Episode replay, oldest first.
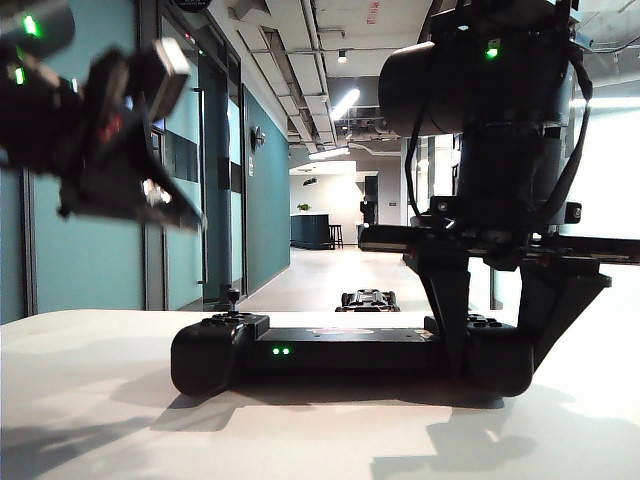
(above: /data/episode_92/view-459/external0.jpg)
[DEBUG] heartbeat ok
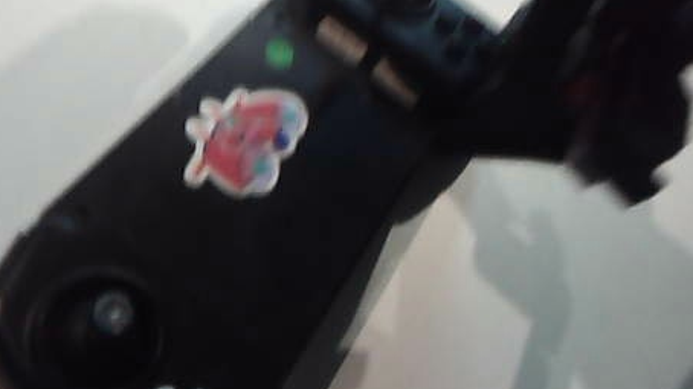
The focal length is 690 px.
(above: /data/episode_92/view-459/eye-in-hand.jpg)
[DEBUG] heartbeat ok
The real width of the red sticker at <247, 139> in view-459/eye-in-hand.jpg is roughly 1.4 inches.
